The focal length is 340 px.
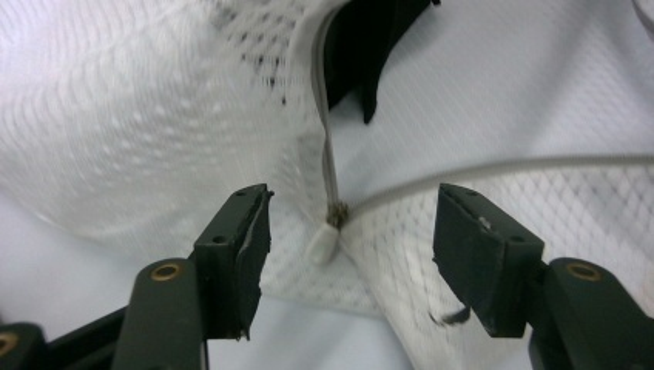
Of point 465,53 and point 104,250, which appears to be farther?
point 465,53

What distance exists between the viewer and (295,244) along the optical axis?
155 millimetres

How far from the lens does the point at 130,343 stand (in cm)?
4.9

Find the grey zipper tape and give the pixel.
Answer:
(326, 145)

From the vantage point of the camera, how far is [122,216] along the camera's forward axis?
15.8 cm

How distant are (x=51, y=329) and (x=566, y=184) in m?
0.240

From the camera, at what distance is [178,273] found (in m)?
0.065

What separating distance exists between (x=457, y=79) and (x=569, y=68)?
0.064m

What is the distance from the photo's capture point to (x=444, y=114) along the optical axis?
18.1cm

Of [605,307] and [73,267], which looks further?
[73,267]

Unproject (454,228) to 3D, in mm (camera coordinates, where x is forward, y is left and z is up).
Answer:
(89, -34, -12)

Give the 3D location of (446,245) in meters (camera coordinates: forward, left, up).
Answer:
(0.093, -0.033, -0.017)

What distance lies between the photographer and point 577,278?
62 millimetres

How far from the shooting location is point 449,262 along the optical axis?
0.091 m

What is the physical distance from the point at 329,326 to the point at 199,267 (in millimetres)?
88

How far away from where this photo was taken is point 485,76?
7.36 inches

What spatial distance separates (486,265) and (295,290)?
3.69 inches

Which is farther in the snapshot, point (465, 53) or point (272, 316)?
point (465, 53)
